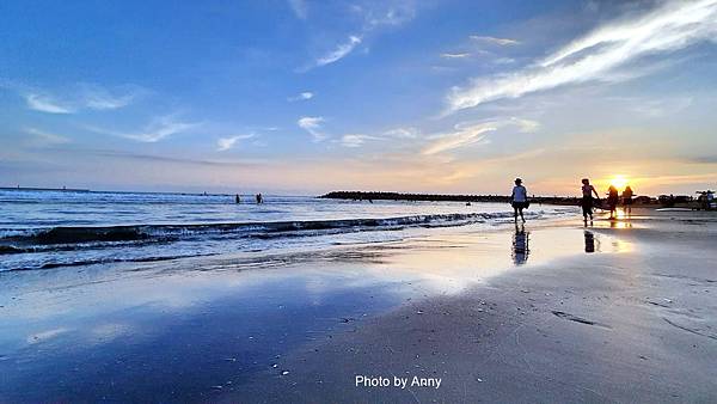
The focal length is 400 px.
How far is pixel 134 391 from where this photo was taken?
251cm

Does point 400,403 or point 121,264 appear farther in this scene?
point 121,264

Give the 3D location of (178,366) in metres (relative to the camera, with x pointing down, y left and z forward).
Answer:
(1.17, 1.28, 2.88)

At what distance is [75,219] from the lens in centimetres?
2058

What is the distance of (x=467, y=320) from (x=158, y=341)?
2.80m

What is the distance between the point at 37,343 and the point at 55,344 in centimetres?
18

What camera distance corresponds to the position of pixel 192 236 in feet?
48.2

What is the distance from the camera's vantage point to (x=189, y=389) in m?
2.53

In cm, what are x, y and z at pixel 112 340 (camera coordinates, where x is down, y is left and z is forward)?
(120, 214, 353)

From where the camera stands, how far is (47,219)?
20297 mm

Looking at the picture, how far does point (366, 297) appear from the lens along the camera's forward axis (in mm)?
4984

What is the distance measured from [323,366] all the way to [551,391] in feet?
4.80

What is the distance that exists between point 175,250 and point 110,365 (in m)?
8.19

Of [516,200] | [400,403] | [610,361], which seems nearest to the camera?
[400,403]

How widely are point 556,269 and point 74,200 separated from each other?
206 ft

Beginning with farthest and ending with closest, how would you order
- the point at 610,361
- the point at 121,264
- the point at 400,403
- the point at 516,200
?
the point at 516,200 → the point at 121,264 → the point at 610,361 → the point at 400,403

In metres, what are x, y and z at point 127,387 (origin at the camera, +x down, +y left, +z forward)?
(1.18, 1.46, 2.56)

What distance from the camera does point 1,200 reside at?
4469 cm

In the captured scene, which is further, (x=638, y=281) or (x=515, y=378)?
(x=638, y=281)

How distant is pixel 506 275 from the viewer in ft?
20.5

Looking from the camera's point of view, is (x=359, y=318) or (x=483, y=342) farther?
(x=359, y=318)

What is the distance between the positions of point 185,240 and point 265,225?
5.41 meters

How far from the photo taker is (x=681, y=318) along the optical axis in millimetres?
3799
